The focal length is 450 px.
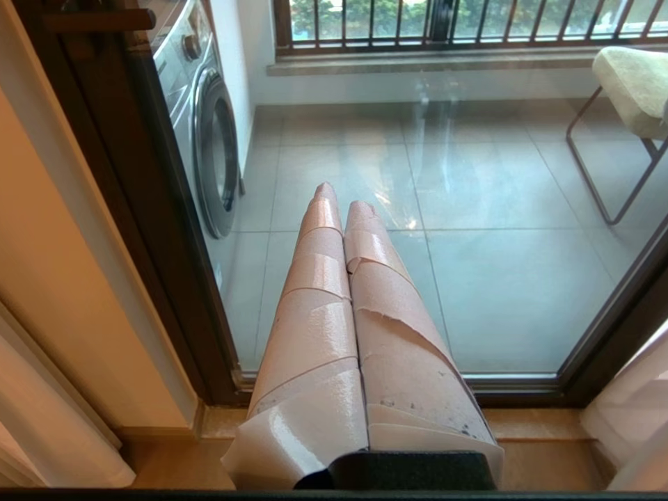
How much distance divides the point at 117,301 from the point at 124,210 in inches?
6.12

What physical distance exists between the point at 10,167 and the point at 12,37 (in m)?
0.144

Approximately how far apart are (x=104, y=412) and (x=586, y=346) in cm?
113.2

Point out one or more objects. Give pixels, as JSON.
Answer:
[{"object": "chair", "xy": [644, 90]}]

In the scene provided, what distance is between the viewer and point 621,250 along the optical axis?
2.791 ft

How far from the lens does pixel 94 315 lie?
74.0 cm

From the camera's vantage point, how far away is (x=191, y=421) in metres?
1.135

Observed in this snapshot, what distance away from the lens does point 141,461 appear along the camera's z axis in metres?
1.187

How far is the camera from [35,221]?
57.5cm

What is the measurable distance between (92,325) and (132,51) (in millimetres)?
496

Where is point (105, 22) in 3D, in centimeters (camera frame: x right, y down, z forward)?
(-24.0, -23.9, 45.8)

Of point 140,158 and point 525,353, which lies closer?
point 140,158

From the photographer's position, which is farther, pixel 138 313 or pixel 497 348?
pixel 497 348

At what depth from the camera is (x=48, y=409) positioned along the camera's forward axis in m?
0.822

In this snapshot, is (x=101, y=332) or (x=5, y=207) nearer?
(x=5, y=207)

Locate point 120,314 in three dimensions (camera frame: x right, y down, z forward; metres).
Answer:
(-0.362, 0.110, 0.736)

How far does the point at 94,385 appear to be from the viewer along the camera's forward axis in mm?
956

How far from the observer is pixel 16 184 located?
527mm
